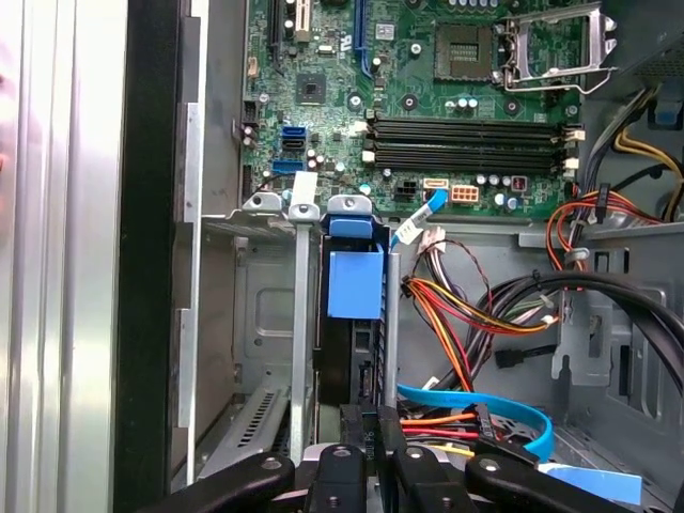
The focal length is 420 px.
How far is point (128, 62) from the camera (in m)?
0.15
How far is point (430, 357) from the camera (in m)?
0.32
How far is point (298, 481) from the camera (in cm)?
10.8
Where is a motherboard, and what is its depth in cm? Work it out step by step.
Pixel: (378, 96)
Opposite edges: (243, 109), (578, 109)
Apparent span = 578 − 243 = 335 px
True span ≈ 24.4 cm
Depth = focal length × true span / apparent span = 420 × 24.4 / 335 = 30.6 cm
